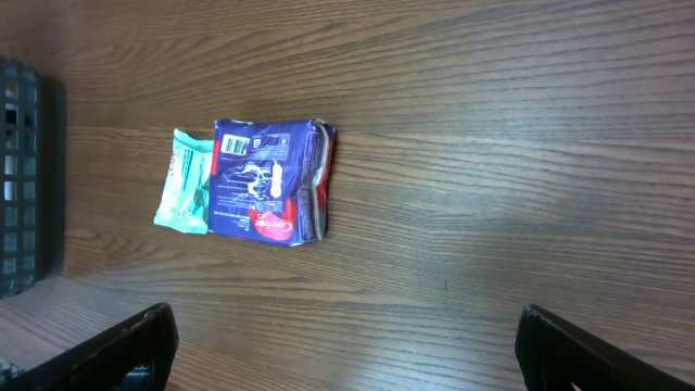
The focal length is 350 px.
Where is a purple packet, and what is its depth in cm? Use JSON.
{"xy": [272, 156], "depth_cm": 34.7}
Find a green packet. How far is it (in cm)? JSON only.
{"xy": [181, 212], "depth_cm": 42.6}
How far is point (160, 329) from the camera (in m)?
0.09
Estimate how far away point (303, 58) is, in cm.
39.9
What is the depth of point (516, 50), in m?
0.32
